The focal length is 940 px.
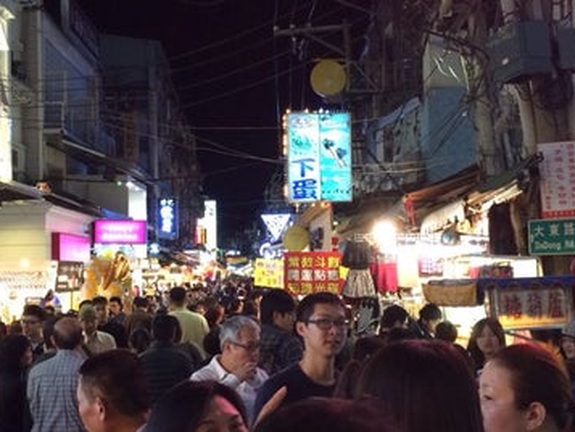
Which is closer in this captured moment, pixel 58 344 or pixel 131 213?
pixel 58 344

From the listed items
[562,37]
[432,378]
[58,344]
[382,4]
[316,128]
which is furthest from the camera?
[382,4]

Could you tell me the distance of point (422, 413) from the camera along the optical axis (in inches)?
107

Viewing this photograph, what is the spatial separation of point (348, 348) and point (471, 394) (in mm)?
6114

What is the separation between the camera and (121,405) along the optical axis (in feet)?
12.2

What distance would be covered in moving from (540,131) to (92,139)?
979 inches

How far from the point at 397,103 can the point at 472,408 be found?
108 feet

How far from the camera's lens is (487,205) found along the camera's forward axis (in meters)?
15.7

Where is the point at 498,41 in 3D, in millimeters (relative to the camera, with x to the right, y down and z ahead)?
(2933, -2432, 13136)

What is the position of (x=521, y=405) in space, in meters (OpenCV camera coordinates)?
(0.76, 0.62, 3.09)

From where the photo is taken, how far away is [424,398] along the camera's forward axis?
108 inches

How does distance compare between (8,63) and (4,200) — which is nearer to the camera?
(4,200)

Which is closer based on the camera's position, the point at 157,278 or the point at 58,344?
the point at 58,344

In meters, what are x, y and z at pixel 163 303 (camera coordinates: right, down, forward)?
(-3.54, 2.50, 26.62)

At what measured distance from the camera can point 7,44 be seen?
2393cm

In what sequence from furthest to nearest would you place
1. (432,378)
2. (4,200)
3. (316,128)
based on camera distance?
(316,128) → (4,200) → (432,378)

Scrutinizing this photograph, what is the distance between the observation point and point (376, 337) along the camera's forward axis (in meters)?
7.05

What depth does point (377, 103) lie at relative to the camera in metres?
38.5

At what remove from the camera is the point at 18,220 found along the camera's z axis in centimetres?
2150

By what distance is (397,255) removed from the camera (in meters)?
19.3

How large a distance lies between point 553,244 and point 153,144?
146 feet

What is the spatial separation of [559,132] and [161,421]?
38.5 ft

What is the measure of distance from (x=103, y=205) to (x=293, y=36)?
1051 cm
